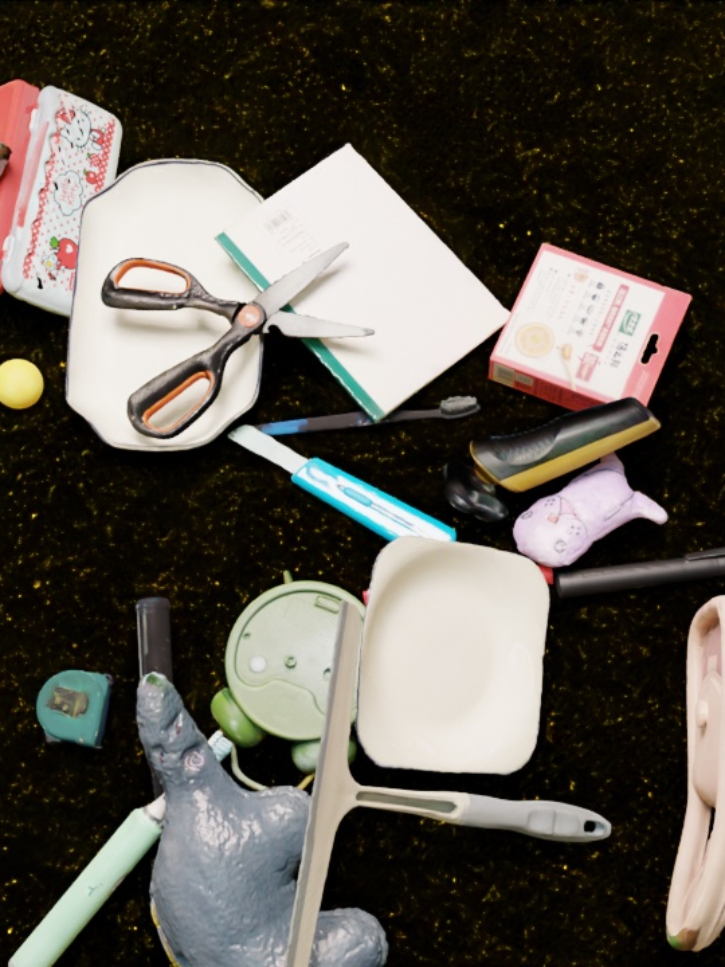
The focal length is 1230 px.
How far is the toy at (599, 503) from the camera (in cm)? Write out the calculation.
Edge pixels: (518, 551), (645, 495)
Real span across the line of sight: about 10.6 cm
Apparent span = sqrt((645 - 518)^2 + (551 - 495)^2) = 139 px
Depth = focal length * real span / apparent span = 1230 * 10.6 / 139 = 93.8 cm
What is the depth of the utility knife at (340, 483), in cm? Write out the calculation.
Edge pixels: (233, 430), (447, 540)
Real span across the line of sight: about 19.0 cm
Apparent span = sqrt((447 - 233)^2 + (540 - 430)^2) = 241 px
Depth = focal length * real span / apparent span = 1230 * 19.0 / 241 = 97.0 cm
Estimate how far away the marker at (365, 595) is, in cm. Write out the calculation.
Edge pixels: (362, 592), (552, 573)
Real span across the line of sight: about 14.7 cm
Apparent span = sqrt((552 - 362)^2 + (592 - 573)^2) = 191 px
Depth = focal length * real span / apparent span = 1230 * 14.7 / 191 = 94.7 cm
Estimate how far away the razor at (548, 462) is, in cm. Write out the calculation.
Edge pixels: (449, 503), (633, 397)
Real span across the line of sight: about 16.1 cm
Apparent span = sqrt((633 - 449)^2 + (503 - 397)^2) = 212 px
Depth = focal length * real span / apparent span = 1230 * 16.1 / 212 = 93.4 cm
